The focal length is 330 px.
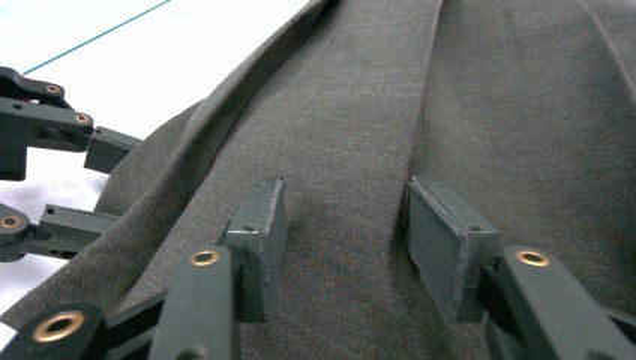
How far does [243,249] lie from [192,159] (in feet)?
0.289

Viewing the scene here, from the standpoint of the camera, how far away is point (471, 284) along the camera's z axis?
7.1cm

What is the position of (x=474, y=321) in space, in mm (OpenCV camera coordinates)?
(36, 32, 73)

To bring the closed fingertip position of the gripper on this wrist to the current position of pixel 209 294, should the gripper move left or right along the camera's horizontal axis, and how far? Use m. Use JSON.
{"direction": "left", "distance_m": 0.027}

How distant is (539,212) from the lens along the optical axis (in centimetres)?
11.9

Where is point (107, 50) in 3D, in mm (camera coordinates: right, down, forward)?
(-184, -114, 284)

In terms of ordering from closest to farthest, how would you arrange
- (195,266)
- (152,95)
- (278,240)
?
(195,266)
(278,240)
(152,95)

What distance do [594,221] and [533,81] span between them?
3.42 inches

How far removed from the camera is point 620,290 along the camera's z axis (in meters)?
0.095

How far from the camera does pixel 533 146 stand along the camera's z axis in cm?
14.3

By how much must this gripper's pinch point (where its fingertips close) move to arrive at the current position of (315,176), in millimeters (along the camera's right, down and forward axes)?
(-9, -8, 11)

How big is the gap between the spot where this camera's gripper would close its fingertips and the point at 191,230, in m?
0.058

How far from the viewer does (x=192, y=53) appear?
269 millimetres

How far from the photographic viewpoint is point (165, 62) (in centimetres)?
26.5

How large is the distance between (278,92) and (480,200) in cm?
11.1

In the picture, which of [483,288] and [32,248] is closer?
[483,288]

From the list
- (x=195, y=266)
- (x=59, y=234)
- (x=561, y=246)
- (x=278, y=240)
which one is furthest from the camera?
(x=59, y=234)

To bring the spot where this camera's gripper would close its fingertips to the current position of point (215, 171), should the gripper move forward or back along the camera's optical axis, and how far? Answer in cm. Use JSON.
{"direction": "forward", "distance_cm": 3.0}

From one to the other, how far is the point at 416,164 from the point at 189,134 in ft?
0.334

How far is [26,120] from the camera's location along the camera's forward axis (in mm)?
143

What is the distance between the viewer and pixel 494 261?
0.229ft

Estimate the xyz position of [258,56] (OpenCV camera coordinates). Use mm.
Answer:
(-31, -66, 174)

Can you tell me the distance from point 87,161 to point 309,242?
0.454 ft

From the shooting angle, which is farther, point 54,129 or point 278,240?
point 54,129

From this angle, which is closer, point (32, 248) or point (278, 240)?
point (278, 240)

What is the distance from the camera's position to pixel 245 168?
0.137 metres

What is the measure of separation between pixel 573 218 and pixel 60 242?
0.200 metres
